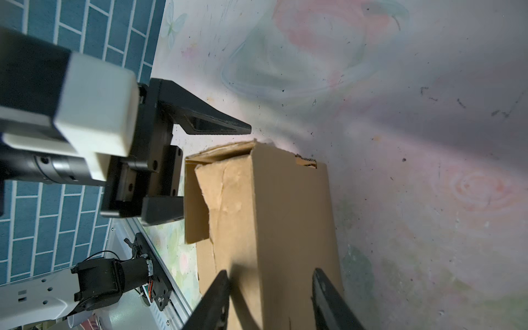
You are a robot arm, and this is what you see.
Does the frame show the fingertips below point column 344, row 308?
no

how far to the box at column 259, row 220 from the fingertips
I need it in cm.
3.1

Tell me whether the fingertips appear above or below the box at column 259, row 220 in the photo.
below

